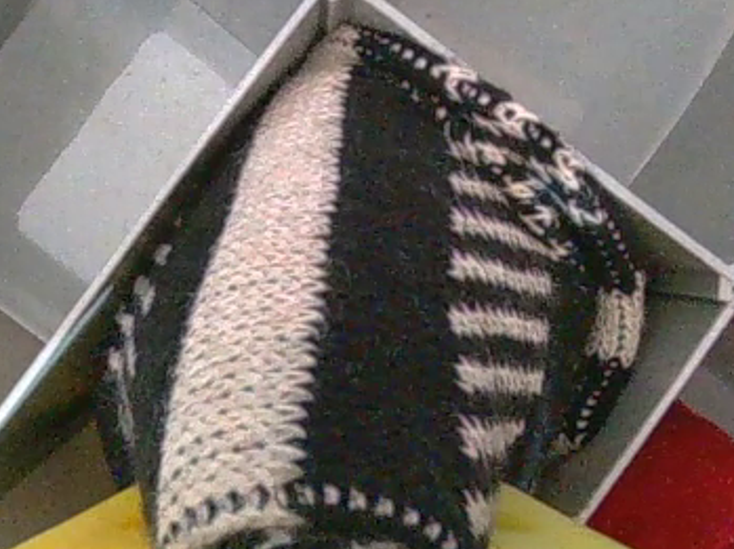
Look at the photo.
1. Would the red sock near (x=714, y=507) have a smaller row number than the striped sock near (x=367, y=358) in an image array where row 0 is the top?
No
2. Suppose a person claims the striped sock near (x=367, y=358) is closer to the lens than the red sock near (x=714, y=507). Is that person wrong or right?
Right
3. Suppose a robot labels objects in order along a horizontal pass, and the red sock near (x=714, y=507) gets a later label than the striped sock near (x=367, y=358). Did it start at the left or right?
Left
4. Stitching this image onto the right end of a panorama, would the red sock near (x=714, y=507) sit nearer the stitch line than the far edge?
No
